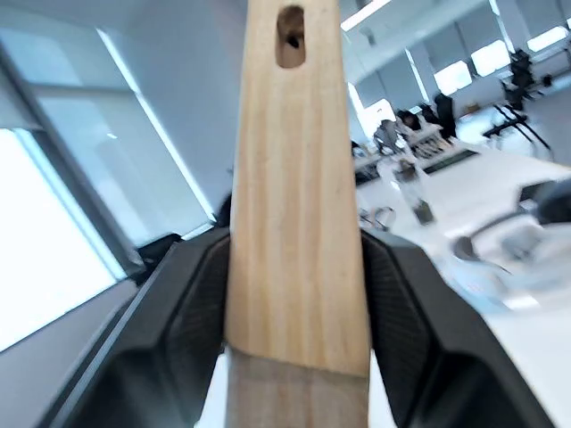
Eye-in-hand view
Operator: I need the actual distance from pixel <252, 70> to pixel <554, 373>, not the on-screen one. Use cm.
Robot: That's roughly 42.5 cm.
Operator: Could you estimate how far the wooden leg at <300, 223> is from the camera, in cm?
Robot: It's about 8.0 cm away.
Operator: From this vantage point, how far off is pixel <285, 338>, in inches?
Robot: I'd estimate 2.9 in.
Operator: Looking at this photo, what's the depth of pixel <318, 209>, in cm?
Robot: Close to 8.1 cm.
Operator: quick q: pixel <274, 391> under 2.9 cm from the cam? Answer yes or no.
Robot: No.
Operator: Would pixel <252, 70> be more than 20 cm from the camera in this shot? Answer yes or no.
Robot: No.
